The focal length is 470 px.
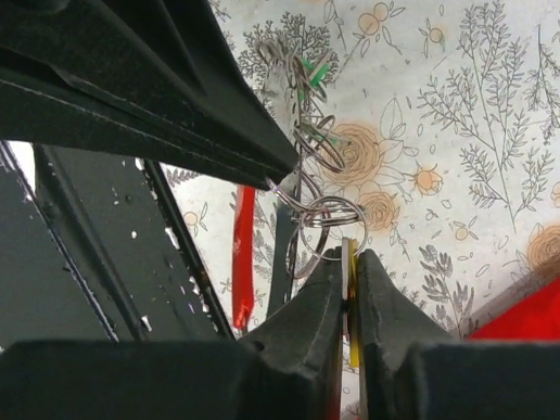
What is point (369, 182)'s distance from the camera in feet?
0.96

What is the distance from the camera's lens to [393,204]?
0.981 feet

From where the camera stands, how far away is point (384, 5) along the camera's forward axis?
0.857 ft

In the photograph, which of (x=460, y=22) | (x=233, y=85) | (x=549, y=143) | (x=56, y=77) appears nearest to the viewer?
(x=56, y=77)

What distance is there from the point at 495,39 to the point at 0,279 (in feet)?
1.06

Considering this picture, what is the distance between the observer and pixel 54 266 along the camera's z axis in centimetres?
29.4

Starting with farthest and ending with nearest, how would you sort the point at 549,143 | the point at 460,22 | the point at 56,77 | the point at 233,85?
the point at 549,143 → the point at 460,22 → the point at 233,85 → the point at 56,77

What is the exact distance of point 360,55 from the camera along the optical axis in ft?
0.88

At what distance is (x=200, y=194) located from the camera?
290 mm

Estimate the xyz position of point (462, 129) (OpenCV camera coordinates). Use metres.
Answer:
(0.117, -0.052, 0.286)

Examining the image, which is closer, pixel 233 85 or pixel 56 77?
pixel 56 77

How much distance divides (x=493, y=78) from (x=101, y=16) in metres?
0.26

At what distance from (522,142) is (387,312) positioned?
25.5cm

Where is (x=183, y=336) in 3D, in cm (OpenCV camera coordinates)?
(-6.1, 8.2, 31.9)

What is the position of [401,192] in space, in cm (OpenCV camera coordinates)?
(7.9, -1.1, 29.7)

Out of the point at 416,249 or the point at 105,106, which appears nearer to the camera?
the point at 105,106

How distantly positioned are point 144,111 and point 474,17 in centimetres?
23.8

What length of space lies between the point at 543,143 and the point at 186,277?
0.25 metres

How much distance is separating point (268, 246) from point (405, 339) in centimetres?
22.9

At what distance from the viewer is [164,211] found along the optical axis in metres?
0.29

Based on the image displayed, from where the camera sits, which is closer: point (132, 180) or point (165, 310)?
point (132, 180)

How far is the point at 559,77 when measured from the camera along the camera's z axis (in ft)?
0.91

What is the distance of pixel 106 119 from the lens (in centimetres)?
10.1
